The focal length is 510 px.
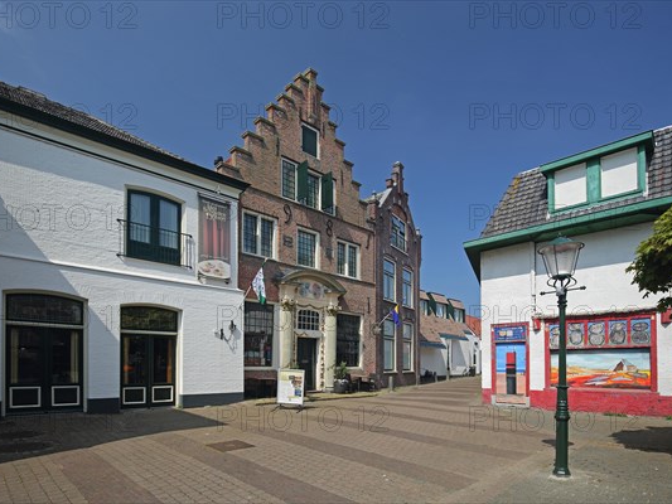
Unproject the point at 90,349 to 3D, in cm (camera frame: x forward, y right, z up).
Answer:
(1305, -626, -249)

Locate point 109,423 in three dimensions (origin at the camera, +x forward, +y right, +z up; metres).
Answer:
(11.54, -5.11, -3.88)

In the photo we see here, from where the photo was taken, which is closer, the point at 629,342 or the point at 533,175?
the point at 629,342

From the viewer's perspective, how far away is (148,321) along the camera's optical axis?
1469cm

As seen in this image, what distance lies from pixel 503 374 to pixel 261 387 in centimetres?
832

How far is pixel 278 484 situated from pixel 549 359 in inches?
425

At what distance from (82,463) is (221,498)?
285 centimetres

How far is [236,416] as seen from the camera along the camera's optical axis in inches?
533

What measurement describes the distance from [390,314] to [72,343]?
53.1 feet

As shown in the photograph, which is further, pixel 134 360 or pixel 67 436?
pixel 134 360

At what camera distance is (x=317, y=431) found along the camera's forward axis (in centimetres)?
1116

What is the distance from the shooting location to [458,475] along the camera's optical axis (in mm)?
7531

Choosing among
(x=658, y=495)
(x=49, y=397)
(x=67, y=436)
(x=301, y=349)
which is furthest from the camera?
(x=301, y=349)

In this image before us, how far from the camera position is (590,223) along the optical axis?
1409cm

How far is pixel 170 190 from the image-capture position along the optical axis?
15.6 meters

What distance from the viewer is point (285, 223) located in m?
20.4

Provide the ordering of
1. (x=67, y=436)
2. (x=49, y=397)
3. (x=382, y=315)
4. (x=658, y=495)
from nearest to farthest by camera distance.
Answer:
(x=658, y=495)
(x=67, y=436)
(x=49, y=397)
(x=382, y=315)

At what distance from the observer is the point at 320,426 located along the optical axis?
39.3 ft

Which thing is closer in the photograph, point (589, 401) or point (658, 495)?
point (658, 495)

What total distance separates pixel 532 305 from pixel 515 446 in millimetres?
6623

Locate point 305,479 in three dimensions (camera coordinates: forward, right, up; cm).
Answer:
(722, -43, -322)

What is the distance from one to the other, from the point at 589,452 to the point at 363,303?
16002 mm

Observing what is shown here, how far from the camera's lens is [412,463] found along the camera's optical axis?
8.28 m
